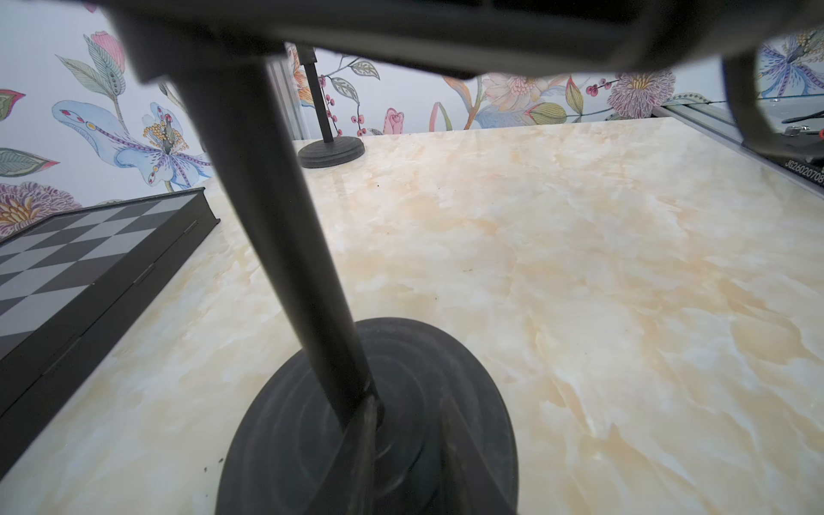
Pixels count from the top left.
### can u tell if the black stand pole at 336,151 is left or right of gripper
left

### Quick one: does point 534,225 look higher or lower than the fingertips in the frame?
higher

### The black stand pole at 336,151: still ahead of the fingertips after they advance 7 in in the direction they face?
yes

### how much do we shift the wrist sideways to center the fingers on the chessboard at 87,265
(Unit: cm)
left: 22.4 cm

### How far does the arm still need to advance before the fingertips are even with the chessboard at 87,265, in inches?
4.5 in

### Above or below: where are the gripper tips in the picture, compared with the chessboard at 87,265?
below

